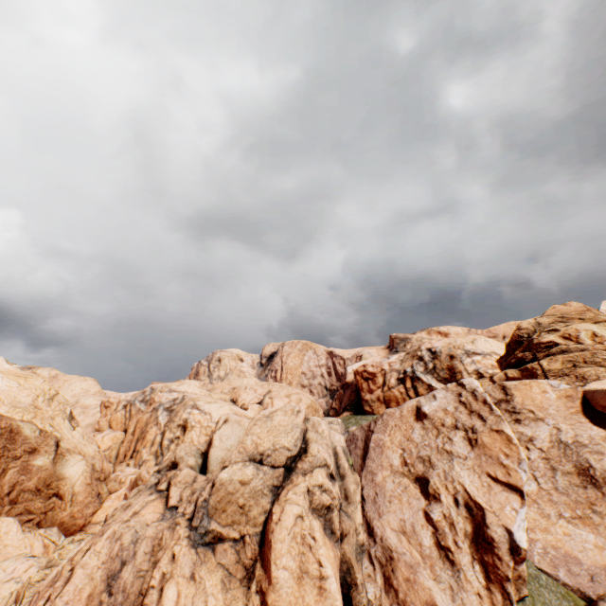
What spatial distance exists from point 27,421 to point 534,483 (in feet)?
135

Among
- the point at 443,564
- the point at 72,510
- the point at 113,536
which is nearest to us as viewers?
the point at 443,564

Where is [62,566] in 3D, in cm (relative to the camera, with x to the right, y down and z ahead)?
(-790, 868, 998)

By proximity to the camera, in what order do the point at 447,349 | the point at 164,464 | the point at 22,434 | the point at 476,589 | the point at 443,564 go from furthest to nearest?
1. the point at 447,349
2. the point at 22,434
3. the point at 164,464
4. the point at 443,564
5. the point at 476,589

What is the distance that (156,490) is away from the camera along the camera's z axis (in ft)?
40.2

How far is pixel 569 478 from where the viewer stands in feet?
31.8

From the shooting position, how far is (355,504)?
10289 mm

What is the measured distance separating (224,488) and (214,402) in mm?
49914

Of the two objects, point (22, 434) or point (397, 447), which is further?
point (22, 434)

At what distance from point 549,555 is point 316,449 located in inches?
273

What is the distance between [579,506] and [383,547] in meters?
6.06

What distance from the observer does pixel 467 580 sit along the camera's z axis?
7918 mm

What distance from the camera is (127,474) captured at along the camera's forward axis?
39.8 meters

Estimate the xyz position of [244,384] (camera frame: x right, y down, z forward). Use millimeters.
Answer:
(-14570, 20493, 75812)

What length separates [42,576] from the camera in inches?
543

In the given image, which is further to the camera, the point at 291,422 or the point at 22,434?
the point at 22,434

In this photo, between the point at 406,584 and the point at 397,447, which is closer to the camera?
the point at 406,584

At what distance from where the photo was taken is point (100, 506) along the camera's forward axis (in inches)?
1374

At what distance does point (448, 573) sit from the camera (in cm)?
816

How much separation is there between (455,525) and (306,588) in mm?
4470

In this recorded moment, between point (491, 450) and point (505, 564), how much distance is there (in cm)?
273

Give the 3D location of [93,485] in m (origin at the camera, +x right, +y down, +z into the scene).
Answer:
(-23.47, 20.40, 33.91)

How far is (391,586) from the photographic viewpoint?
845 cm
